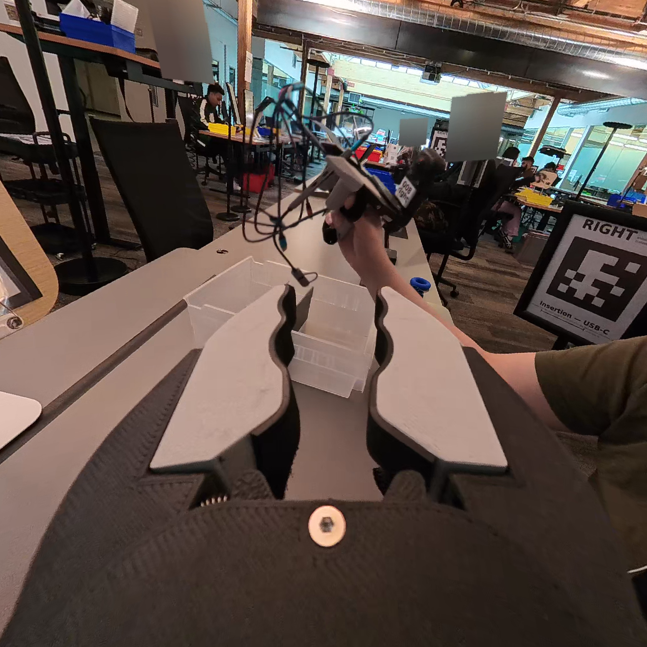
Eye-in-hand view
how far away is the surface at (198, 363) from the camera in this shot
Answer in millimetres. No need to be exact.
89 mm

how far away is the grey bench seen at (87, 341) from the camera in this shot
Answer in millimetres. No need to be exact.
507 mm

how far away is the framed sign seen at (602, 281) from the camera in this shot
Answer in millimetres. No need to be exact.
664 mm

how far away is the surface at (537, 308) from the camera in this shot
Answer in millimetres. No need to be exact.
792 mm

